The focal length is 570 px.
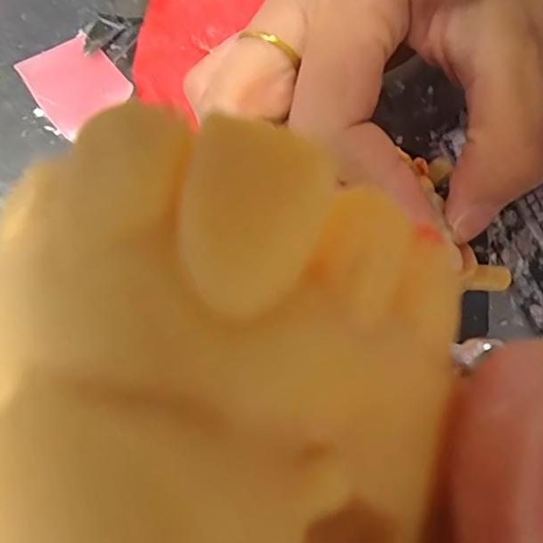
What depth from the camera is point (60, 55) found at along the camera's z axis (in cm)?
22.6

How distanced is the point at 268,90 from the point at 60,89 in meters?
0.117

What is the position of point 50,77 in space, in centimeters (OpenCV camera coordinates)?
(-8.5, -7.7, 22.2)

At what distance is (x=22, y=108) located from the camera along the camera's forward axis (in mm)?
224

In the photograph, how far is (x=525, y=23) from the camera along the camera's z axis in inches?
5.22

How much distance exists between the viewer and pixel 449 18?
13.7 centimetres

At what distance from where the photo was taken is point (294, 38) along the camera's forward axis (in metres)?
0.135

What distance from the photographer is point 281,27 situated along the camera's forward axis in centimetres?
13.7

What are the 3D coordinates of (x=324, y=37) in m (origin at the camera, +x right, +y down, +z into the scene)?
(0.013, -0.056, 0.128)

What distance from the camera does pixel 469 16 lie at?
0.136 meters

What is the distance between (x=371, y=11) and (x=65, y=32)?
0.158m

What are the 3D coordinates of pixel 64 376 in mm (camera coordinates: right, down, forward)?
(-21, 10, 65)

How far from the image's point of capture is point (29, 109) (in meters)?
0.223

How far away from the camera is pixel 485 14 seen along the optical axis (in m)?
0.134
